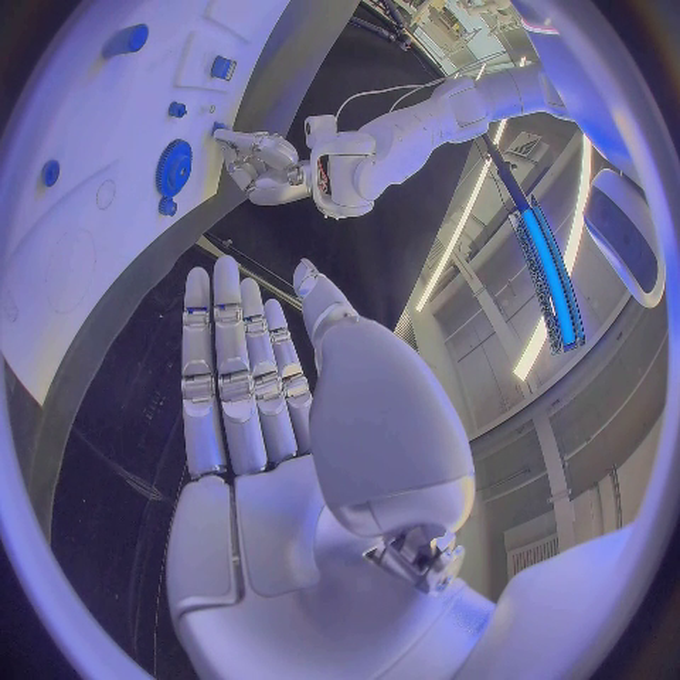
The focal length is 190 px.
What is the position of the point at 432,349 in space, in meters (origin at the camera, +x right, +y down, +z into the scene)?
(1.266, 0.101, 2.262)

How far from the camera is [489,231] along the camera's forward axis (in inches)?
95.06

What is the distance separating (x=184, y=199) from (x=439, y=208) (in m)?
1.482

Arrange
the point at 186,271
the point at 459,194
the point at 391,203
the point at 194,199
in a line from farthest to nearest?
1. the point at 459,194
2. the point at 391,203
3. the point at 186,271
4. the point at 194,199

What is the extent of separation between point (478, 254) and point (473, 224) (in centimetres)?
62.8

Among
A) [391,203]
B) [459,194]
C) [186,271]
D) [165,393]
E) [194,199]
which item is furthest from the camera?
[459,194]

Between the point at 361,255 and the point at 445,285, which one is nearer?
the point at 361,255

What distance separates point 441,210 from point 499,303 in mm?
1841

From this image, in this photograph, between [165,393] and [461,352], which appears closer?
[165,393]

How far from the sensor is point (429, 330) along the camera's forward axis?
251.1 centimetres

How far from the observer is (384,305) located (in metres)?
1.336

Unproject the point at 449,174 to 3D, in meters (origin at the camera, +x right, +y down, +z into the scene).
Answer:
(0.854, -0.971, 1.059)

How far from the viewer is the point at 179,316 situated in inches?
24.60

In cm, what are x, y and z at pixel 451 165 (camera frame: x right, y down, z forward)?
(87.0, -103.6, 103.6)

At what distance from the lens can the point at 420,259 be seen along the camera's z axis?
4.110ft

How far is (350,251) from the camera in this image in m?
1.170

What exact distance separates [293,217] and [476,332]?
2.725 m

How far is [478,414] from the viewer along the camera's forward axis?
2.027 m

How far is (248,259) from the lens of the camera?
3.071 feet

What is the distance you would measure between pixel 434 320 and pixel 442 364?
0.787m

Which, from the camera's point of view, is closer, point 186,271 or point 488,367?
point 186,271

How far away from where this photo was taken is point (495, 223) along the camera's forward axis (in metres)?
2.319

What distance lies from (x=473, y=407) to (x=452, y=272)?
1783 millimetres
